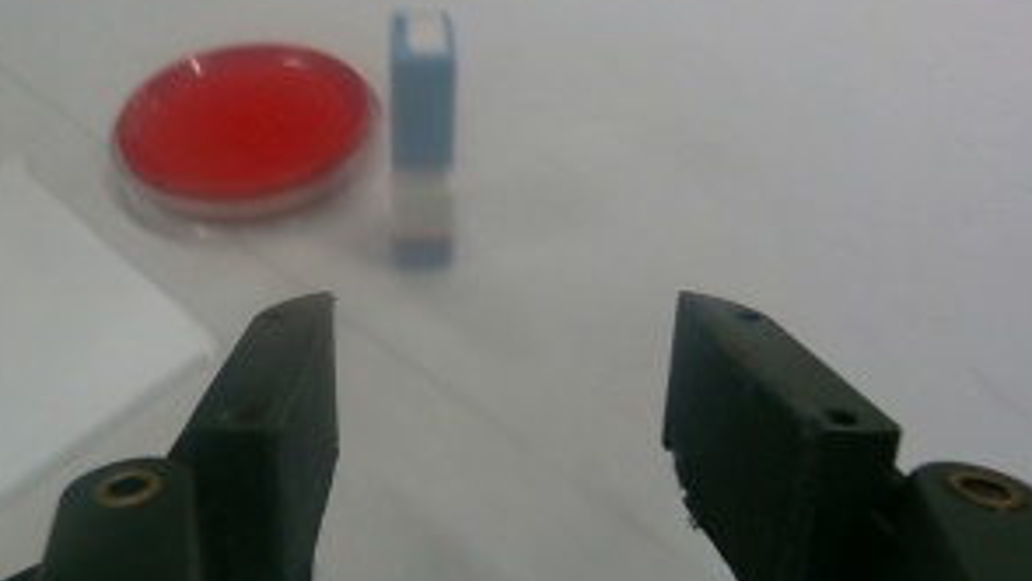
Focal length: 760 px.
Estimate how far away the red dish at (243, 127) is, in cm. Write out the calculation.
True size ≈ 7.4 cm
Opposite edges: (117, 131), (365, 131)
Size in the image = 365 − 117 = 248 px
Depth = focal length × true size / size in the image = 760 × 7.4 / 248 = 22.7 cm
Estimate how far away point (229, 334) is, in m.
0.19
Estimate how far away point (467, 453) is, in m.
0.17
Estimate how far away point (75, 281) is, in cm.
20.3
